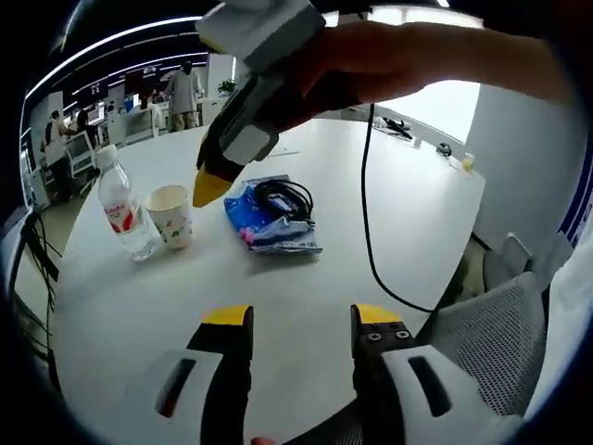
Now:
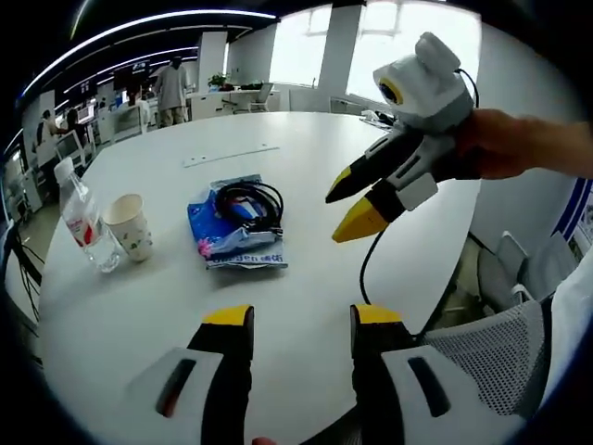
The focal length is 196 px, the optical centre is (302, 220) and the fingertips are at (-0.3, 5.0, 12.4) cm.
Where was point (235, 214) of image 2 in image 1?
[274, 206]
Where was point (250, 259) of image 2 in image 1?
[289, 244]
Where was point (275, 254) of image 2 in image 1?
[309, 241]
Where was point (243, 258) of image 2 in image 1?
[283, 243]
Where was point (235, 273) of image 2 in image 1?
[274, 258]
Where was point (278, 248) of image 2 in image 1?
[310, 237]
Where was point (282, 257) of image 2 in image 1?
[315, 243]
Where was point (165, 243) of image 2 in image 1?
[201, 233]
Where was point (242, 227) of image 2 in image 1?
[283, 217]
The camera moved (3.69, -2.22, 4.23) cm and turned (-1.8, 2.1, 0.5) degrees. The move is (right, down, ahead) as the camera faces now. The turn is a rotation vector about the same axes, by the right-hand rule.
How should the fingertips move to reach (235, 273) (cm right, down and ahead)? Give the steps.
Same point in image 1: (274, 258)
Lens distortion: too large to triangulate
Depth by eye ≈ 23.5 cm
Right of the camera ≈ -8.5 cm
Down from the camera ≈ 6.7 cm
Offset = (right, down, depth) − fingertips = (-8.5, 6.7, 23.5) − (-0.3, 5.0, 12.4) = (-8.2, 1.7, 11.1) cm
Would closing now pinch that exact spot? no
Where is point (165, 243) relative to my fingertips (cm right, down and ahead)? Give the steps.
Same point in image 1: (201, 233)
Lens distortion: too large to triangulate
Depth by eye ≈ 24.6 cm
Right of the camera ≈ -21.0 cm
Down from the camera ≈ 3.5 cm
Offset = (right, down, depth) − fingertips = (-21.0, 3.5, 24.6) − (-0.3, 5.0, 12.4) = (-20.7, -1.5, 12.2) cm
Would closing now pinch that exact spot? no
